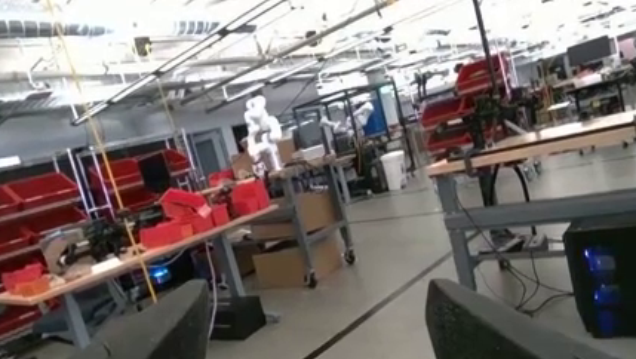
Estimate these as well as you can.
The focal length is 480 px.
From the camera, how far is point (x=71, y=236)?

I'd estimate 8.0 feet.

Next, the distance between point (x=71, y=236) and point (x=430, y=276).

That's roughly 7.3 feet.

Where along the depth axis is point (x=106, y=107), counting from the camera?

15.0 feet from the camera.

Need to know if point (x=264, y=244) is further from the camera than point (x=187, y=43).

No

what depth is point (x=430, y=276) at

It's 10.5 feet away.

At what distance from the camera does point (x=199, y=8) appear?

Maybe 15.5 feet.

